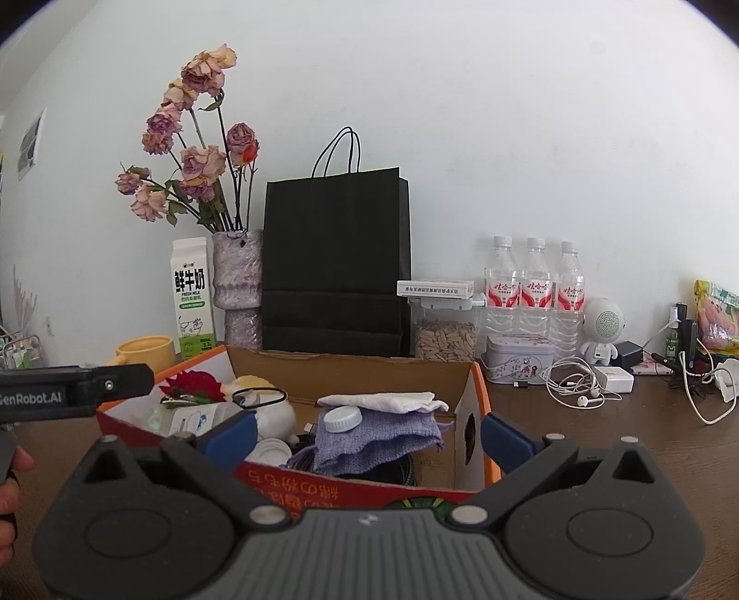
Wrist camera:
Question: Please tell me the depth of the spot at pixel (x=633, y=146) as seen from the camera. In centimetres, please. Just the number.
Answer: 45.5

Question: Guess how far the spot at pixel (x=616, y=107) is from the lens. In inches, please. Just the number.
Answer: 17.5

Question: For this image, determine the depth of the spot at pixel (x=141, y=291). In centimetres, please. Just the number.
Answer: 82.3

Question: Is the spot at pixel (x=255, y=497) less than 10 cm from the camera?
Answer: Yes.

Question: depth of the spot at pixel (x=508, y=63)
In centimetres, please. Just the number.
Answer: 48.4

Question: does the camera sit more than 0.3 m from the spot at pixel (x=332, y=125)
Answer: Yes.

